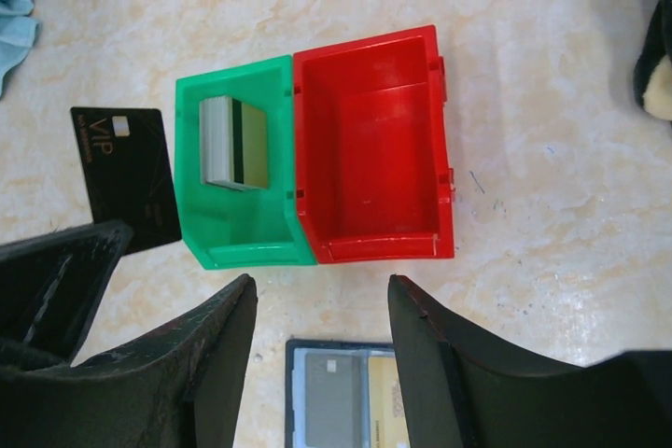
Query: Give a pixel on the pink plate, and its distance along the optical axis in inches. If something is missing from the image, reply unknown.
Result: unknown
